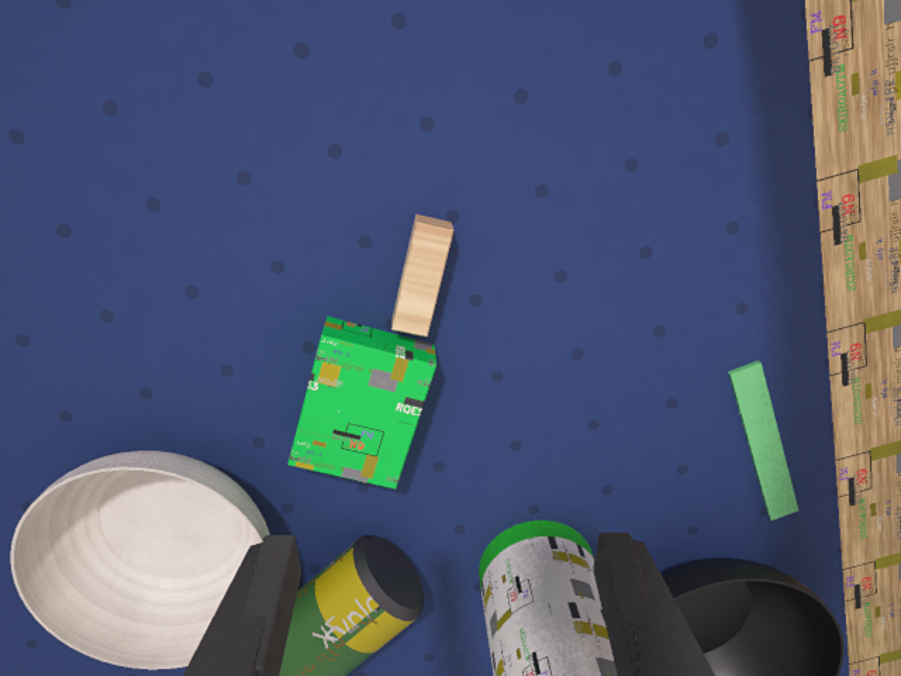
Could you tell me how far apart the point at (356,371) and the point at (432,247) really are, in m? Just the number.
0.070
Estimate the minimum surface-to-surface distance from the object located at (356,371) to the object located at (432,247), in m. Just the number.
0.008
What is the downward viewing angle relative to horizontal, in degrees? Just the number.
68
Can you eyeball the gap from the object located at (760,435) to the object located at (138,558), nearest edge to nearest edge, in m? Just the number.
0.259
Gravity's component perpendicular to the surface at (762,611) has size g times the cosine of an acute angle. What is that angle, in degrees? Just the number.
40
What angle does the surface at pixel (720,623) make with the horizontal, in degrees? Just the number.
0
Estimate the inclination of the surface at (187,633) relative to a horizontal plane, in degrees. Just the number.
67
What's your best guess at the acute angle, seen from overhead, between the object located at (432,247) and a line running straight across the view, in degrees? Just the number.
76
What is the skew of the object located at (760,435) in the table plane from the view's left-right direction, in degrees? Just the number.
68
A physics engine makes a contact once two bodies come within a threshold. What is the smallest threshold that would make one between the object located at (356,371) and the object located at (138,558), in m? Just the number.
0.027
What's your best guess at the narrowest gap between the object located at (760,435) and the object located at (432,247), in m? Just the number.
0.167
